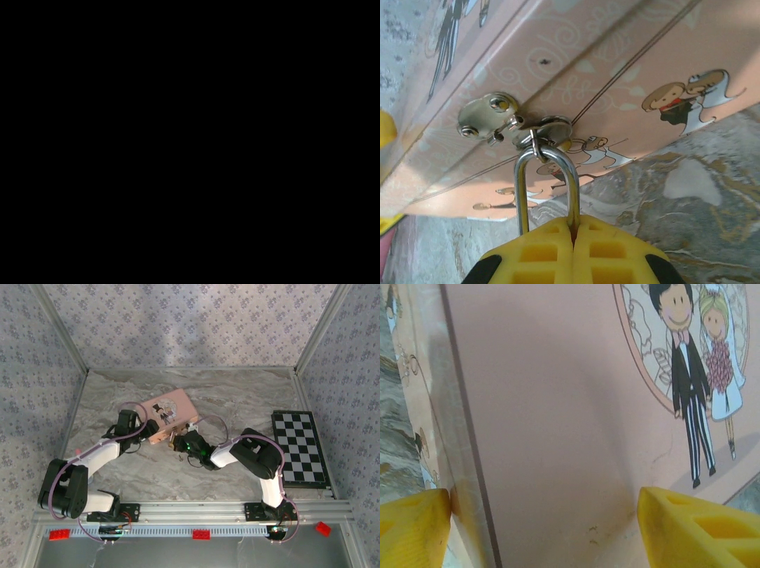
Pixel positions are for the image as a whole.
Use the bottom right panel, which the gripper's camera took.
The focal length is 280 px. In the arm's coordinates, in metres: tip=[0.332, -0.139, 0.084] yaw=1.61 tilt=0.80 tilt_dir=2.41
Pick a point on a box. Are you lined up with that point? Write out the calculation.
Box: pixel (550, 393)
Going straight down, the gripper lands at: (543, 503)
Gap right in the picture ≈ -0.008 m (as if seen from straight overhead; perspective puts the point's pixel right of the landing spot)
Gap up in the picture ≈ 0.035 m
Picture right, in the arm's axes = (cos(yaw), sin(yaw)) = (cos(1.61), sin(1.61)) = (-0.039, 0.999)
Picture up, in the arm's axes = (-sin(yaw), cos(yaw)) = (-0.999, -0.039)
Move = gap right × picture right + gap up × picture up = -0.008 × (-0.039, 0.999) + 0.035 × (-0.999, -0.039) = (-0.035, -0.009) m
Target = tip + move = (0.332, -0.139) + (-0.035, -0.009) = (0.297, -0.148) m
Length of the move = √((-0.035)² + (-0.009)²) = 0.036 m
Lined up (within 0.02 m)? 0.036 ≥ 0.02, so no
